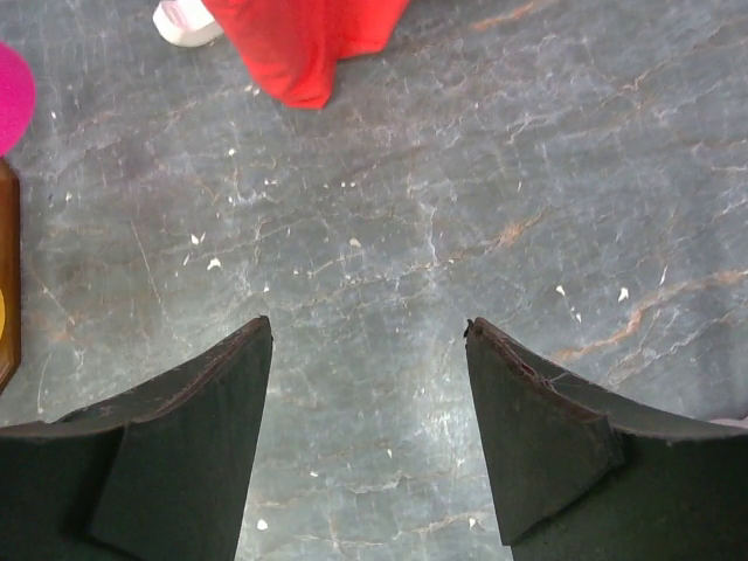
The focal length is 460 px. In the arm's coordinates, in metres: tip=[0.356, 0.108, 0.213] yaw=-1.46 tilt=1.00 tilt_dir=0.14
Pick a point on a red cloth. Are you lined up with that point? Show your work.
Red cloth: pixel (289, 41)
Spot straight below the gripper: (383, 333)
Error right in the picture ≈ -0.053 m
Error up in the picture ≈ 0.175 m
Picture right, in the arm's axes = (cos(yaw), sin(yaw)) = (cos(-1.46), sin(-1.46)) = (0.111, -0.994)
Picture up, in the arm's axes = (-sin(yaw), cos(yaw)) = (0.994, 0.111)
Move = error right * picture right + error up * picture up = -0.053 * (0.111, -0.994) + 0.175 * (0.994, 0.111) = (0.168, 0.072) m
New position = tip + move = (0.356, 0.108) + (0.168, 0.072) = (0.524, 0.180) m
Length of the move = sqrt(0.168^2 + 0.072^2) = 0.183 m
Lined up (within 0.02 m)? 0.183 >= 0.02, so no
